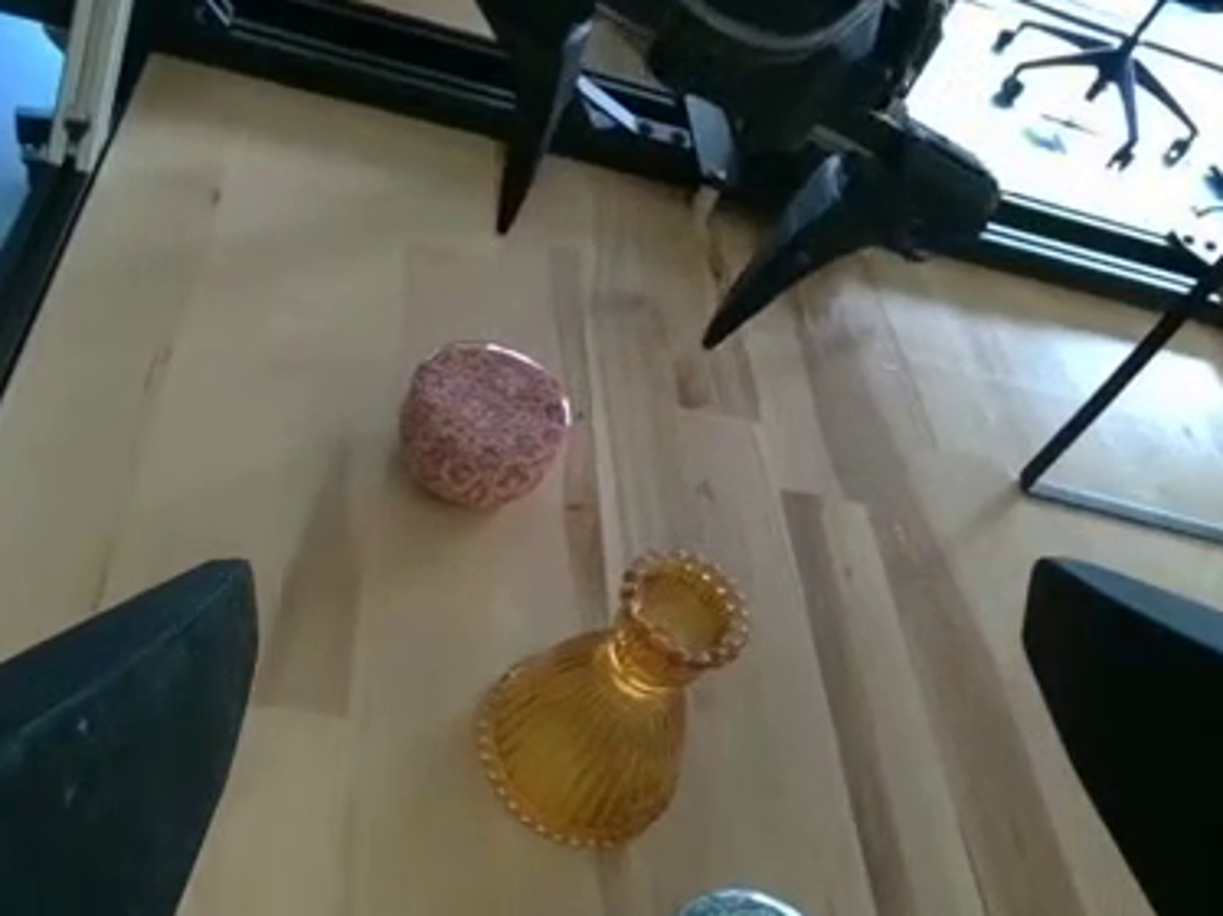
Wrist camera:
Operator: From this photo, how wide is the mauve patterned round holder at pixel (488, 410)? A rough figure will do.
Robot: 59 millimetres
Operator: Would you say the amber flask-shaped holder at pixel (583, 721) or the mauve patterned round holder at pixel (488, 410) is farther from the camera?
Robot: the mauve patterned round holder
